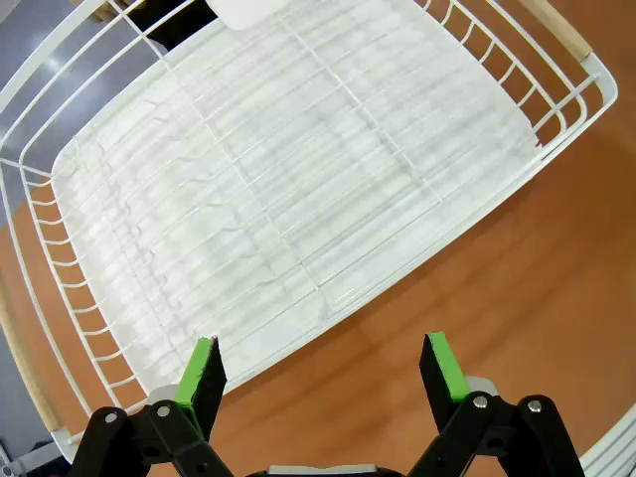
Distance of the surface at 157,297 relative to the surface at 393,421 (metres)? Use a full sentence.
The distance of the surface at 393,421 from the surface at 157,297 is about 0.235 m.
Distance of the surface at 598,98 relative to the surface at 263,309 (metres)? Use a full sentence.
The distance of the surface at 263,309 from the surface at 598,98 is about 0.405 m.
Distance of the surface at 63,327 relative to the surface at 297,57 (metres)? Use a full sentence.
The distance of the surface at 297,57 from the surface at 63,327 is about 0.374 m.
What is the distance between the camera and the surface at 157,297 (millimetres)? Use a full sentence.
The distance from the camera to the surface at 157,297 is 306 mm.
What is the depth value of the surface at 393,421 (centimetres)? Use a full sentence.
The distance between the lens and the surface at 393,421 is 27.4 cm.
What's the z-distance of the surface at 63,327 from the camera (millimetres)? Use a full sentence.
The surface at 63,327 sits 317 mm from the camera.
